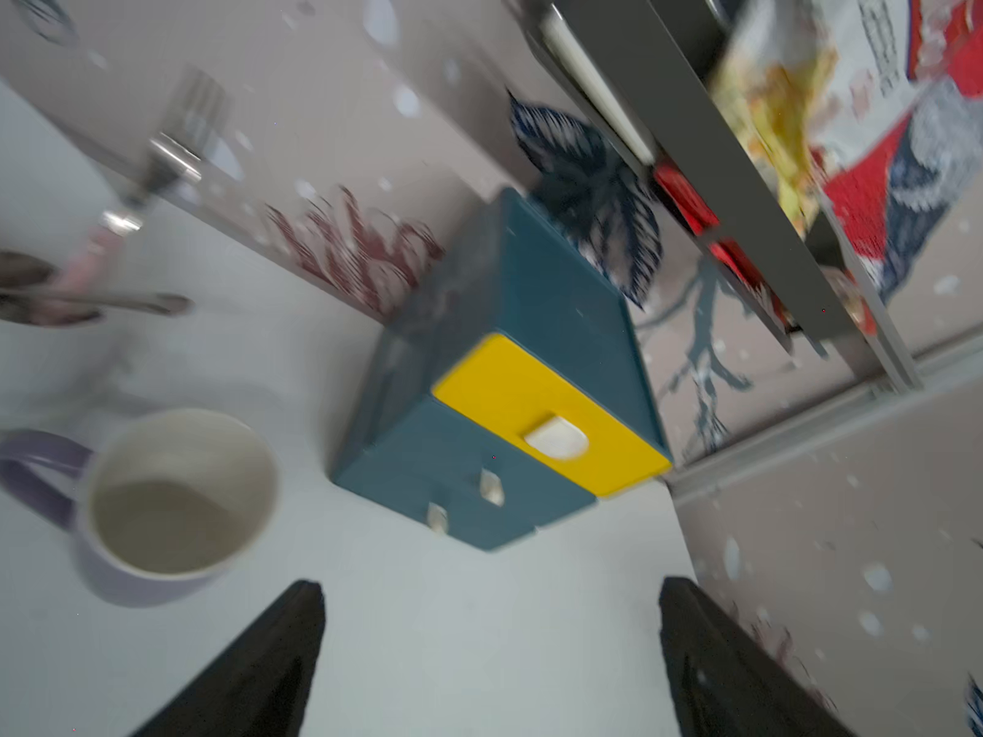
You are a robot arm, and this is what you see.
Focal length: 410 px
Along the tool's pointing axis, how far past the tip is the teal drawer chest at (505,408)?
18 cm
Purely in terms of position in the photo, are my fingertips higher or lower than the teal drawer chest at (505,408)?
lower
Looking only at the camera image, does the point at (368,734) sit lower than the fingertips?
yes
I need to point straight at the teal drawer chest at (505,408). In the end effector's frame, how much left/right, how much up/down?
1 cm right, then 7 cm down
